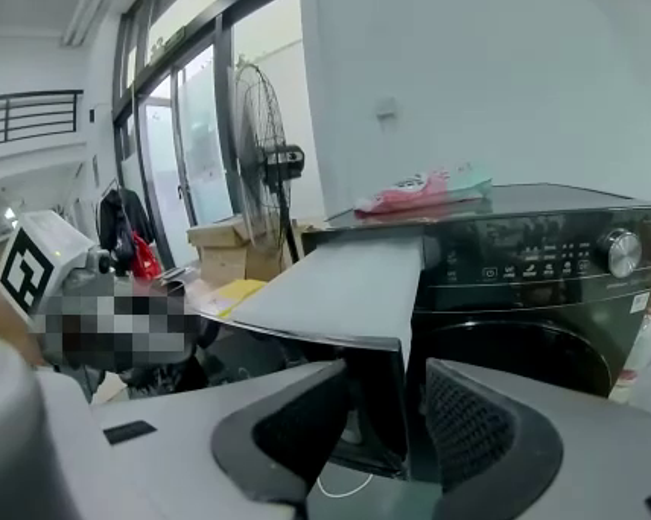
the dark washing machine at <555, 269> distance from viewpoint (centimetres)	20.7
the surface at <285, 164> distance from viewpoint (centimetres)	96.4
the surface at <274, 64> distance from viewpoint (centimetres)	139.0
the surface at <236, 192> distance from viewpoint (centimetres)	189.9
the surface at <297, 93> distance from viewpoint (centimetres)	136.7
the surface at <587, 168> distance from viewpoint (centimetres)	53.4
